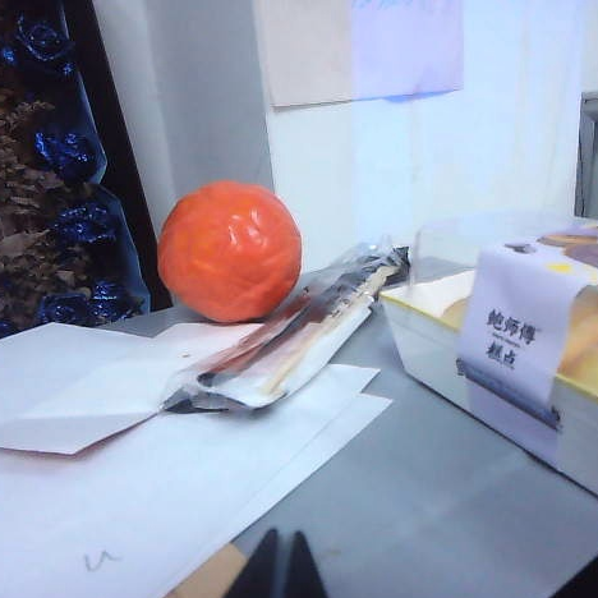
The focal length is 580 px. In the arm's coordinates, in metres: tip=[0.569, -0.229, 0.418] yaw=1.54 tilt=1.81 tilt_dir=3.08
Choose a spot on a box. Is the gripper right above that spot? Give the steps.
Box: at (574, 371)
Where the gripper would land: below the picture
Offset right in the picture: about 0.072 m
Offset up in the picture: about 0.068 m
Picture right, in the arm's axes = (cos(yaw), sin(yaw)) = (cos(1.54), sin(1.54)) = (0.031, 1.000)
Picture up, in the arm's axes = (-sin(yaw), cos(yaw)) = (-1.000, 0.031)
Move = offset right * picture right + offset up * picture up = 0.072 * (0.031, 1.000) + 0.068 * (-1.000, 0.031) = (-0.066, 0.074) m
Goal = tip + move = (0.569, -0.229) + (-0.066, 0.074) = (0.503, -0.155) m
Length of the move = sqrt((-0.066)^2 + 0.074^2) = 0.099 m
Lined up (within 0.02 m)? 0.099 >= 0.02, so no
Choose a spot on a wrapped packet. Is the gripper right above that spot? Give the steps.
Wrapped packet: at (294, 337)
Where the gripper would land: below the picture
Offset right in the picture: about -0.017 m
Offset up in the picture: about 0.176 m
Picture right, in the arm's axes = (cos(yaw), sin(yaw)) = (cos(1.54), sin(1.54)) = (0.031, 1.000)
Picture up, in the arm's axes = (-sin(yaw), cos(yaw)) = (-1.000, 0.031)
Move = offset right * picture right + offset up * picture up = -0.017 * (0.031, 1.000) + 0.176 * (-1.000, 0.031) = (-0.177, -0.012) m
Goal = tip + move = (0.569, -0.229) + (-0.177, -0.012) = (0.392, -0.241) m
Length of the move = sqrt((-0.177)^2 + (-0.012)^2) = 0.177 m
Lined up (within 0.02 m)? 0.177 >= 0.02, so no
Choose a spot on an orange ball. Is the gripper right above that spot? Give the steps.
Orange ball: at (230, 249)
Where the gripper would land: below the picture
Offset right in the picture: about -0.045 m
Offset up in the picture: about 0.201 m
Picture right, in the arm's axes = (cos(yaw), sin(yaw)) = (cos(1.54), sin(1.54)) = (0.031, 1.000)
Picture up, in the arm's axes = (-sin(yaw), cos(yaw)) = (-1.000, 0.031)
Move = offset right * picture right + offset up * picture up = -0.045 * (0.031, 1.000) + 0.201 * (-1.000, 0.031) = (-0.202, -0.039) m
Goal = tip + move = (0.569, -0.229) + (-0.202, -0.039) = (0.367, -0.268) m
Length of the move = sqrt((-0.202)^2 + (-0.039)^2) = 0.206 m
Lined up (within 0.02 m)? 0.206 >= 0.02, so no
